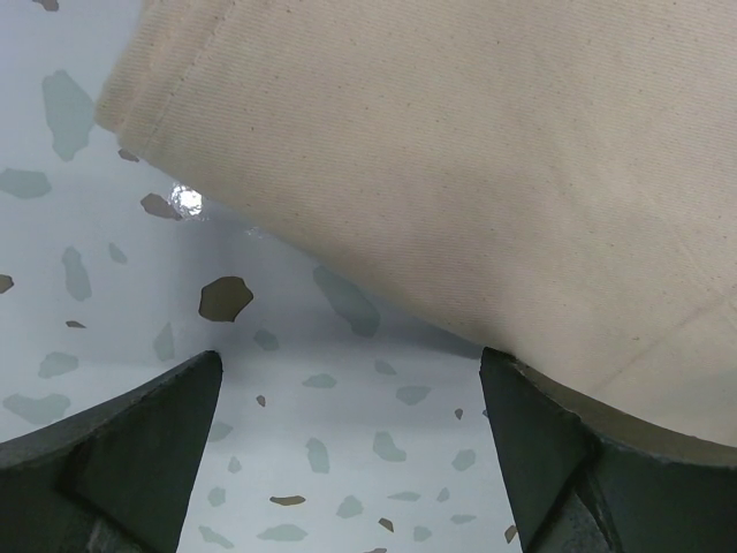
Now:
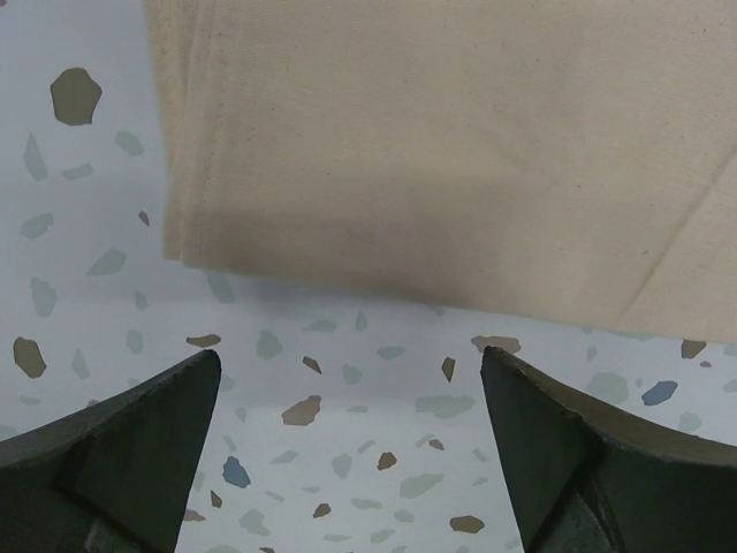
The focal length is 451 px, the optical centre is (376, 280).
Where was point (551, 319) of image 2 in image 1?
hidden
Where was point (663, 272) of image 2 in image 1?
hidden
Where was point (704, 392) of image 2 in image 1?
out of view
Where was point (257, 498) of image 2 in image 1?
out of view
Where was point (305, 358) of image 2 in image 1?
[382, 520]
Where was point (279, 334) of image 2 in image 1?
[363, 500]
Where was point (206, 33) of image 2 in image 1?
[374, 266]
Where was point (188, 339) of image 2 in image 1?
[272, 498]
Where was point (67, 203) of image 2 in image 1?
hidden
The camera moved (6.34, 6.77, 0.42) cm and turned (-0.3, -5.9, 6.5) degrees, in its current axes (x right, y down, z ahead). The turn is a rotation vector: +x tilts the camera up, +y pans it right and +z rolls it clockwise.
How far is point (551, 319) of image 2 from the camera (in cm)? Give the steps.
Same point in image 1: hidden, so can't triangulate
Depth by eye: about 17.9 cm
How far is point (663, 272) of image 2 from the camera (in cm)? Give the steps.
Same point in image 1: hidden, so can't triangulate
Depth by eye: about 16.8 cm
